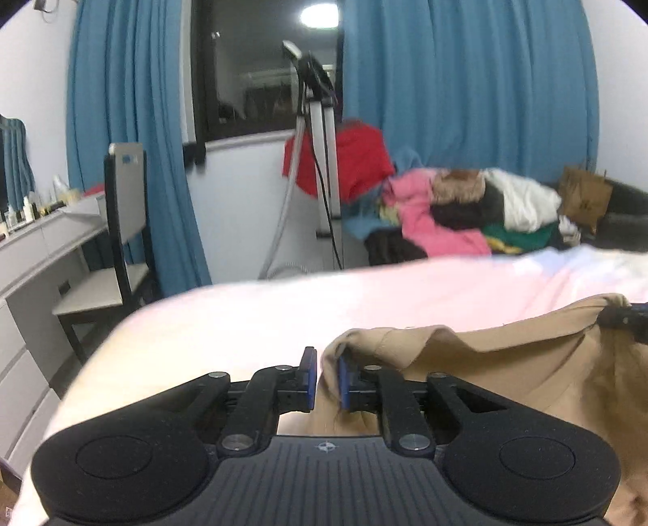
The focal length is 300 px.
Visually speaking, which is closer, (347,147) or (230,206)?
(347,147)

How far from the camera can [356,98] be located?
1.126 meters

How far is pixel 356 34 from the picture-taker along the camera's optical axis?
99.2 centimetres

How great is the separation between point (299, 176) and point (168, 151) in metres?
0.693

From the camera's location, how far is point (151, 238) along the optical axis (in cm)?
129.5

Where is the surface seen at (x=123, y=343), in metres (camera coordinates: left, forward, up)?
(0.215, 0.259, -0.064)

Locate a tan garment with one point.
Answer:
(506,364)

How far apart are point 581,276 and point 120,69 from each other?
1.882 meters

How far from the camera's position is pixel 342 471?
2.08 inches

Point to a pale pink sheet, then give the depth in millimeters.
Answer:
[365, 300], 296 millimeters

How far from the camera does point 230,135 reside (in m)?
1.368

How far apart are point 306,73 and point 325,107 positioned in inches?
8.34

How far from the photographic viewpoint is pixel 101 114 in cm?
104.6

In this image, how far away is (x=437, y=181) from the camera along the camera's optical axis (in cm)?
111.8

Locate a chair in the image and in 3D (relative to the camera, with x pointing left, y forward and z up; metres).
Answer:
(118,227), at (0.736, 0.856, 0.193)

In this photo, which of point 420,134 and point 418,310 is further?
point 420,134

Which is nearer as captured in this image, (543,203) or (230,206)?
(543,203)

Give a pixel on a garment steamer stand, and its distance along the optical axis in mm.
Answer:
(320, 134), 896 mm

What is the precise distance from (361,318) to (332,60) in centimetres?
146.3

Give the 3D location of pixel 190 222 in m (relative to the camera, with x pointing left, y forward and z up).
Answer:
(0.688, 1.373, 0.296)

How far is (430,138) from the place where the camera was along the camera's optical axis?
1.223 metres
